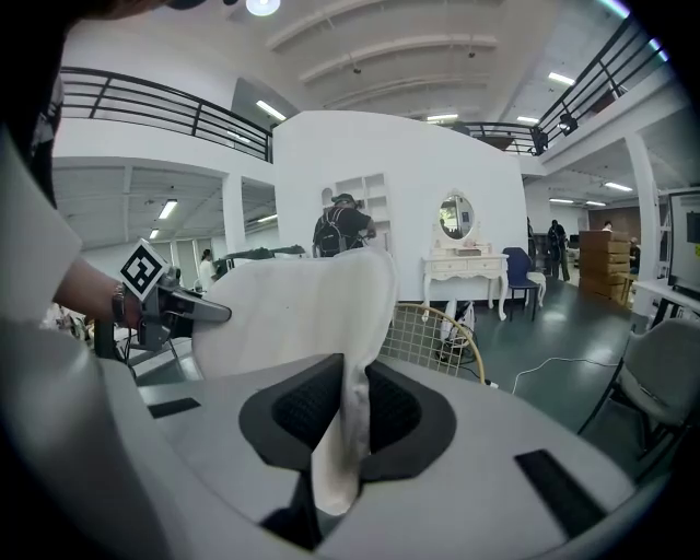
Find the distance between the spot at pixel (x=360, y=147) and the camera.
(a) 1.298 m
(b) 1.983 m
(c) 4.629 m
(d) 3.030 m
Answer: b
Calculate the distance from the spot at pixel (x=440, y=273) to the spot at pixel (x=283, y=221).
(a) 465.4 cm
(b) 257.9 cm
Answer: b
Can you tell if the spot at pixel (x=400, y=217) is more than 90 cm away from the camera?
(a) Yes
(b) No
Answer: a
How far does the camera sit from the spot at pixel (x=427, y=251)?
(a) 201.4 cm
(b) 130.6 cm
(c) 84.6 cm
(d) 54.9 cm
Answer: a
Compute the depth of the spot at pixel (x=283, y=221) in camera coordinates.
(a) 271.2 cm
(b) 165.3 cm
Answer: a
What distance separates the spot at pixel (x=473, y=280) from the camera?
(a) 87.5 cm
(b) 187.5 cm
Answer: b
